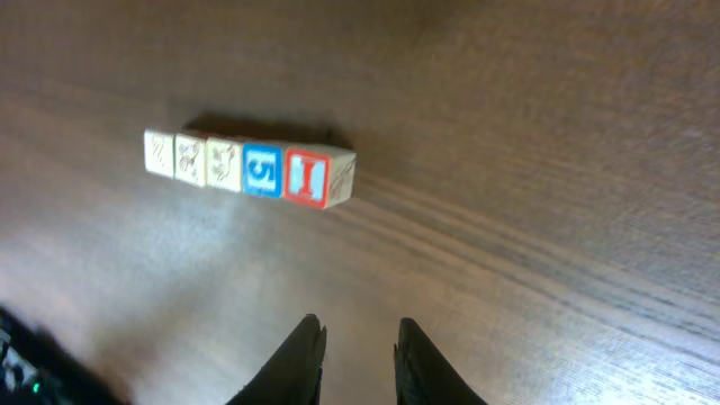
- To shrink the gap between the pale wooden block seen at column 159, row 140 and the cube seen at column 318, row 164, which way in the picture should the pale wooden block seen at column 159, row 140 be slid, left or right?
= right
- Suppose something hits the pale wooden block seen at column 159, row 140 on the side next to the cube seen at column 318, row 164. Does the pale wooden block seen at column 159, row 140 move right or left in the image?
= left
